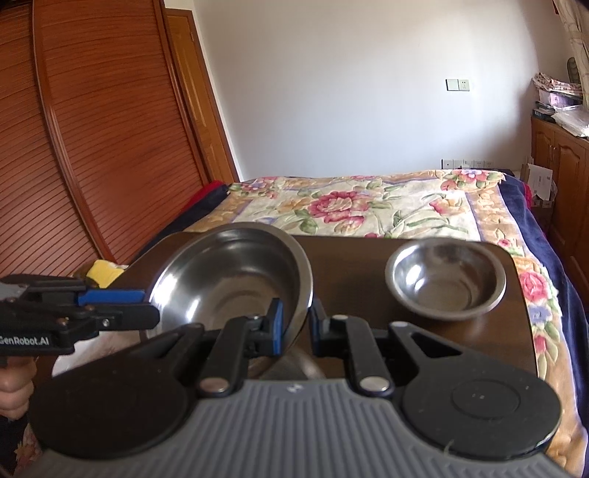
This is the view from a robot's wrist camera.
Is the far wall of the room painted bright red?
No, it's pale.
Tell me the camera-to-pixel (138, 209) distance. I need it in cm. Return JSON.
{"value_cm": 104.1}
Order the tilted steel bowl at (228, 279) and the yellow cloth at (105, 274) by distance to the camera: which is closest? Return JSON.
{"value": "tilted steel bowl"}
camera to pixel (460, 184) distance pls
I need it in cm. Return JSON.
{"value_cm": 103.4}
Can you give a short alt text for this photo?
Robot gripper near shiny bowls in a bedroom
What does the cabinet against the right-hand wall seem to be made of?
Brown wood
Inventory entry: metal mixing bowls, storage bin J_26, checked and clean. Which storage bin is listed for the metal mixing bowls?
The metal mixing bowls are listed under storage bin J_26.
